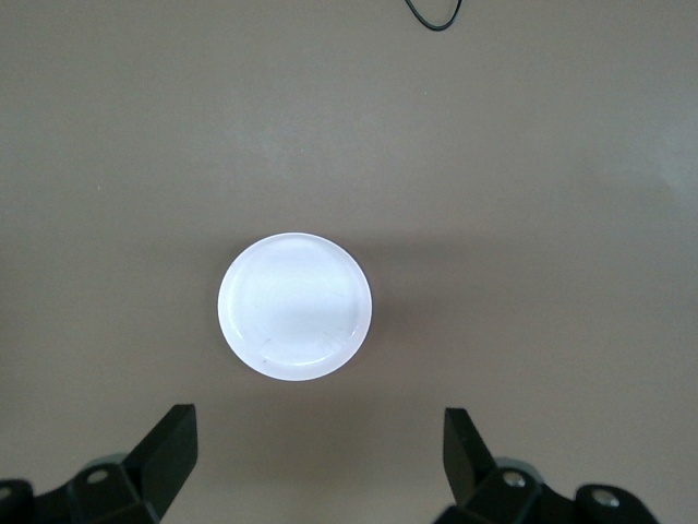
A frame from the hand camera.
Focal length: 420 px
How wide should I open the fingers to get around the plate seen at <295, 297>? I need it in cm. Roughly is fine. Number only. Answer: 18
